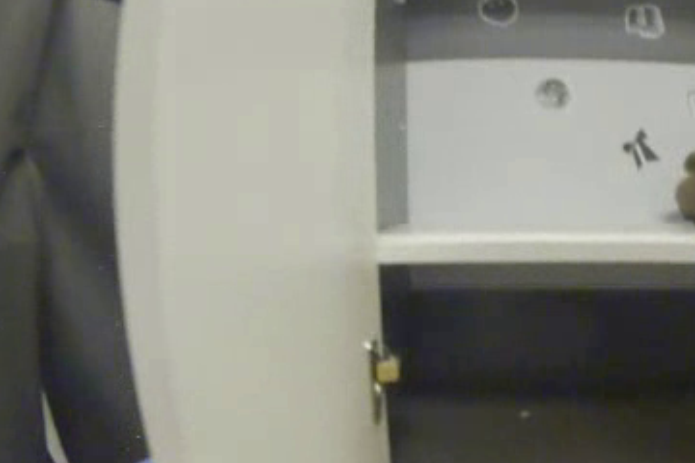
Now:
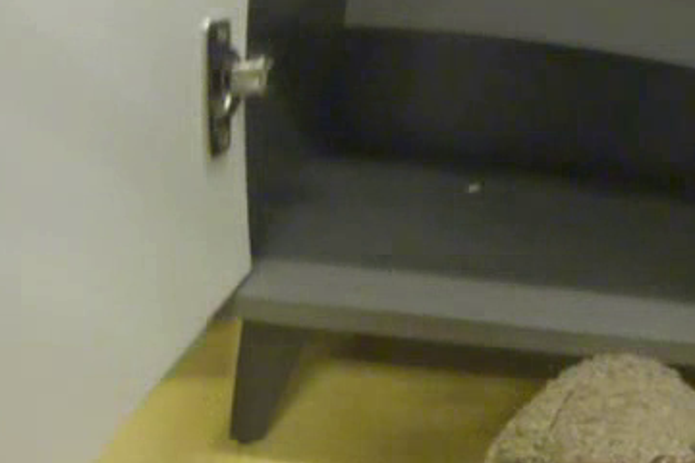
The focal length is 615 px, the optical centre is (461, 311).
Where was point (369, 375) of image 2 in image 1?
out of view
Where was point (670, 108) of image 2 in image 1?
[665, 326]
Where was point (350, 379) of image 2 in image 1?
out of view
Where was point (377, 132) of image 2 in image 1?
[447, 369]
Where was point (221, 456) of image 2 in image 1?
out of view
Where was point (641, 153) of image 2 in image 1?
[649, 363]
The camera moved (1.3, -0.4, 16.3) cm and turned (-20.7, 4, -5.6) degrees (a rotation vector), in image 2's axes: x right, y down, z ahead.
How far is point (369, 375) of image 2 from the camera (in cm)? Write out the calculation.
In image 1: out of view, so can't triangulate
Depth by eye ≈ 41.8 cm
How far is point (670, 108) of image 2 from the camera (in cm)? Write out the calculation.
In image 1: (665, 326)
Lens distortion: too large to triangulate
Depth by eye ≈ 46.6 cm
